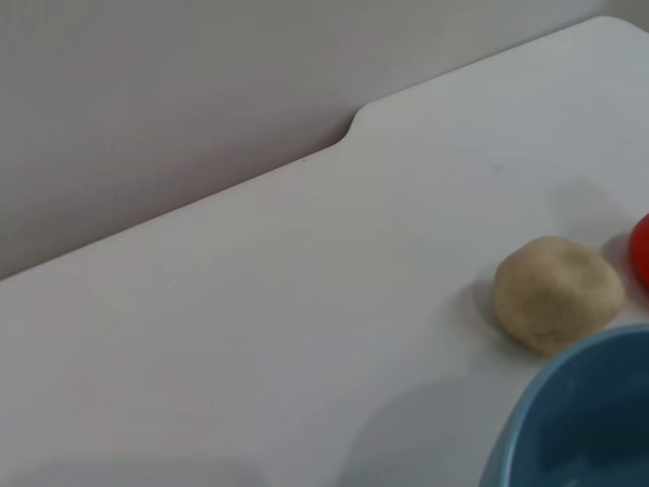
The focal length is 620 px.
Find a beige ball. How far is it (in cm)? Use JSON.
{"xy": [557, 291], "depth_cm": 30.1}
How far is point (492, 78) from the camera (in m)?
0.519
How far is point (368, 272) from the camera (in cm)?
34.4
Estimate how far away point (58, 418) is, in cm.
25.7
